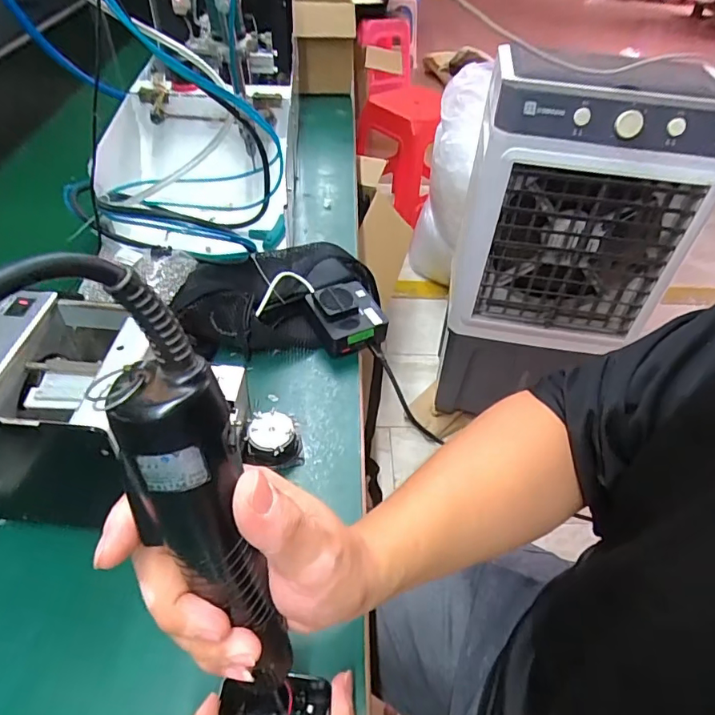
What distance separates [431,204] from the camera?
1587 millimetres

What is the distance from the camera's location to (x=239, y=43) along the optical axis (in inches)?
20.30

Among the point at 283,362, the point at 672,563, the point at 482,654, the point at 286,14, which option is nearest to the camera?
the point at 672,563

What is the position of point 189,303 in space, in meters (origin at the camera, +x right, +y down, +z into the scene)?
(-0.175, -0.056, 0.531)

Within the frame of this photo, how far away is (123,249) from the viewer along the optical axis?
1.864 ft

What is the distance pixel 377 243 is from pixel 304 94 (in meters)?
0.68

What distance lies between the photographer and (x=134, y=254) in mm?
573

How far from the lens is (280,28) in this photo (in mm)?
781

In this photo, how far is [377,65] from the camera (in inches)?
85.56

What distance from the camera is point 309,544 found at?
0.21 metres

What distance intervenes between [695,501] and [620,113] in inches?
28.68

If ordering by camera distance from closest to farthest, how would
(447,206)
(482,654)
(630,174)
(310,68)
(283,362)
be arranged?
(482,654)
(283,362)
(630,174)
(310,68)
(447,206)

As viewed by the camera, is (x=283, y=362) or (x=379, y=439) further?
(x=379, y=439)

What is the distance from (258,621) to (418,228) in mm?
1615

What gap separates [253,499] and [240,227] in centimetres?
54.7

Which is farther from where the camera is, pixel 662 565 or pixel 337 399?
pixel 337 399

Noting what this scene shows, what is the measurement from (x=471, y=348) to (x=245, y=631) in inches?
43.60

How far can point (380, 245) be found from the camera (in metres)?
1.72

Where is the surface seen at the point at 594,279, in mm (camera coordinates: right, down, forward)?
(472, -155, 1011)

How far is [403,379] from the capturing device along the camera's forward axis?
150.8cm

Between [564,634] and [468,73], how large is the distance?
4.873ft

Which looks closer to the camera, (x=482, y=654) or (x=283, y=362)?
(x=482, y=654)

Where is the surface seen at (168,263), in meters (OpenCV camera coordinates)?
(-0.212, -0.105, 0.573)
